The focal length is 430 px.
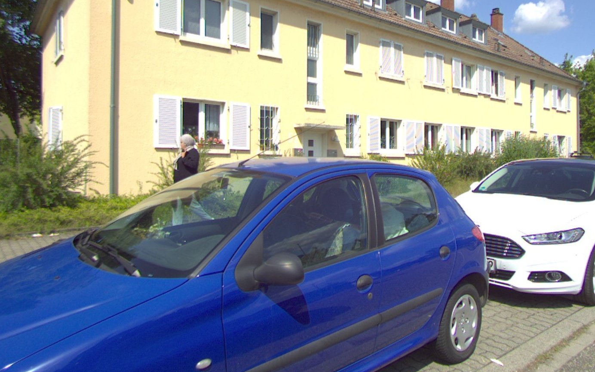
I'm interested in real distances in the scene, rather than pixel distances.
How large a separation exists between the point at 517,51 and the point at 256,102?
18.8 metres

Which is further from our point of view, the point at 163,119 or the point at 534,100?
the point at 534,100

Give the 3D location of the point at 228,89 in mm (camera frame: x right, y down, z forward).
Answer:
(-1971, -2673, 12146)

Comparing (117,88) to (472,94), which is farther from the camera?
(472,94)

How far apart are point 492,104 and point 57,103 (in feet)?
61.1

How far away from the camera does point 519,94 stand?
22.7 meters

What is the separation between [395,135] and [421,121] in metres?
1.36

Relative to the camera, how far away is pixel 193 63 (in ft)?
37.7

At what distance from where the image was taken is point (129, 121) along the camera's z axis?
10571mm

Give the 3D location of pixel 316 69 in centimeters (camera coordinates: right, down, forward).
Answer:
(64, -380, 1428)

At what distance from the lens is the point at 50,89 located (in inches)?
587

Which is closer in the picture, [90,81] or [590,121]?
[90,81]

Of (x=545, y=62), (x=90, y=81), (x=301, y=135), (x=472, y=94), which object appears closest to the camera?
(x=90, y=81)

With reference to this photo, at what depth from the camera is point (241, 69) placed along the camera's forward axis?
1235 cm

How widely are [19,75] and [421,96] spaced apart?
2097cm

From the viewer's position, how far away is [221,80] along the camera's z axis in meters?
12.0

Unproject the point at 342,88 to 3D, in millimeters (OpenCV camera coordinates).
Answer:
(1591, -3285, 14748)

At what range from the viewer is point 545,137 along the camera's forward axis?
66.0ft

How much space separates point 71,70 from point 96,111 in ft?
8.73

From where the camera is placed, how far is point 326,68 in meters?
14.3

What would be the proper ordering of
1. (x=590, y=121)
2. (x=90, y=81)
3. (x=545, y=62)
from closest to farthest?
(x=90, y=81) < (x=545, y=62) < (x=590, y=121)

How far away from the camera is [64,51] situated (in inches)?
496

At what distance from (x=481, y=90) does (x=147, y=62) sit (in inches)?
616
